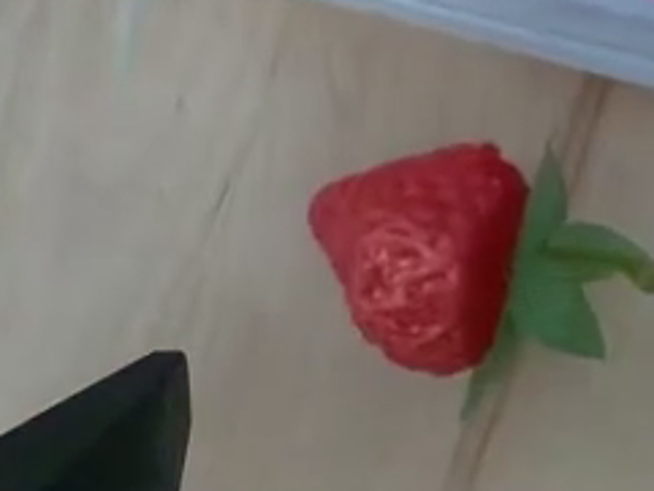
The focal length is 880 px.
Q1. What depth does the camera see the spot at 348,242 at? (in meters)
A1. 0.119 m

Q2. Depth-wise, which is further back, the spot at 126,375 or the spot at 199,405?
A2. the spot at 199,405

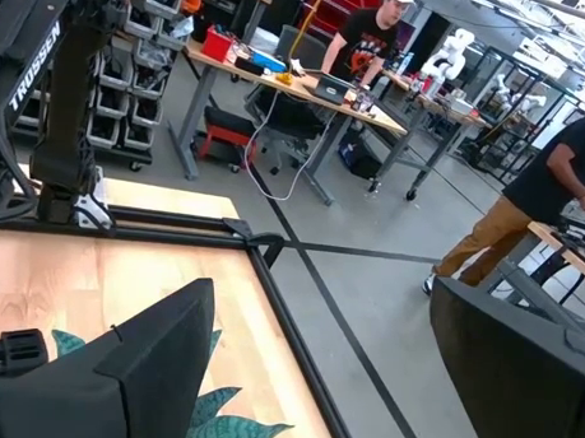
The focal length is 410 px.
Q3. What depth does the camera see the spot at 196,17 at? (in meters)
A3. 2.315 m

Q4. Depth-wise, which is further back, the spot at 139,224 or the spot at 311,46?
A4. the spot at 311,46

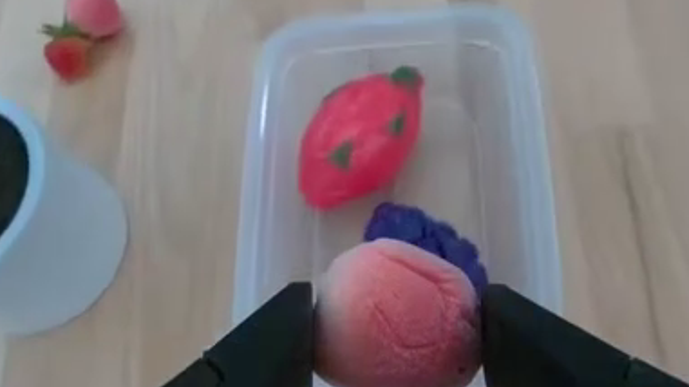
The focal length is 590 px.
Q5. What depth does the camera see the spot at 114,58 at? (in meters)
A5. 0.352 m

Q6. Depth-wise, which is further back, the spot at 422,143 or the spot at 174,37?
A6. the spot at 174,37

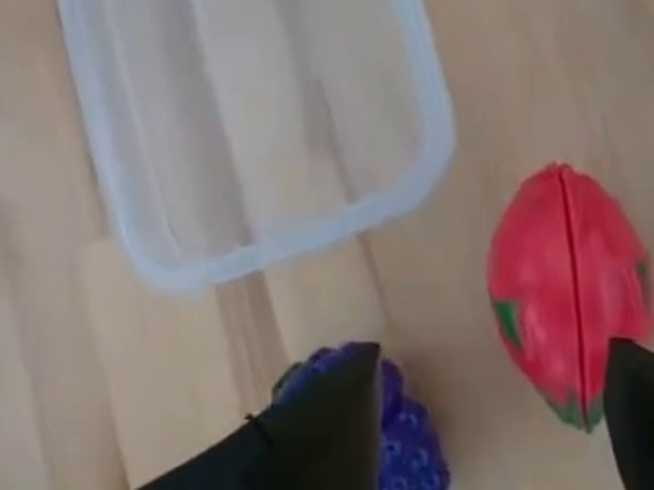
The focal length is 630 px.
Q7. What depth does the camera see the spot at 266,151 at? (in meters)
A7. 0.259 m

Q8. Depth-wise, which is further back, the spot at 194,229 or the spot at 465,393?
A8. the spot at 194,229

